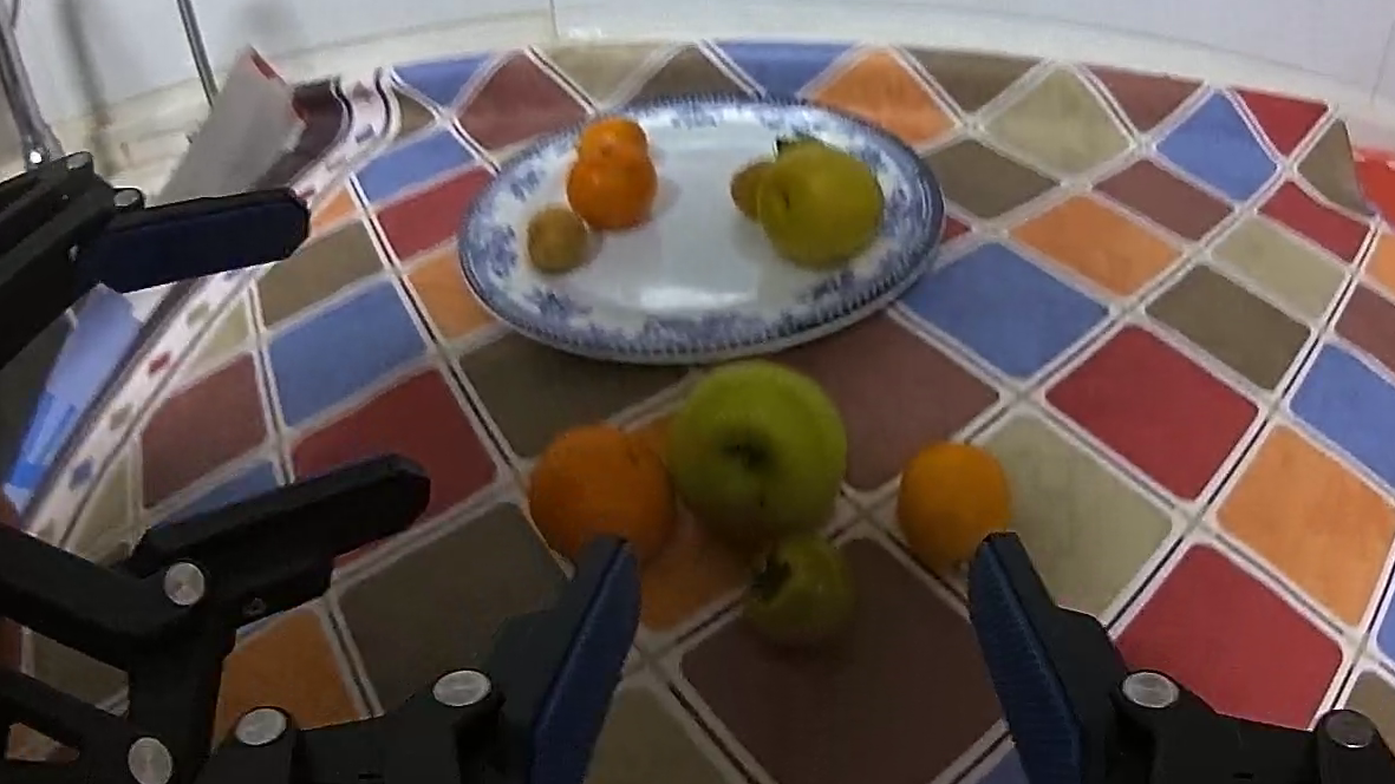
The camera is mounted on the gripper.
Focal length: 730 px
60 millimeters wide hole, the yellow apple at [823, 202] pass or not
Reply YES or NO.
YES
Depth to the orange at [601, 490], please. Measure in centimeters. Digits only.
18
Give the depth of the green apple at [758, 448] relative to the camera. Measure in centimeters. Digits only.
18
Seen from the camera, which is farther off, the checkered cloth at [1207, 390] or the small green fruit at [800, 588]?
checkered cloth
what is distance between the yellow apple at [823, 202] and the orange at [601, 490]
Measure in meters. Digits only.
0.15
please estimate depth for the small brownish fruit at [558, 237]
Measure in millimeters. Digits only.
288
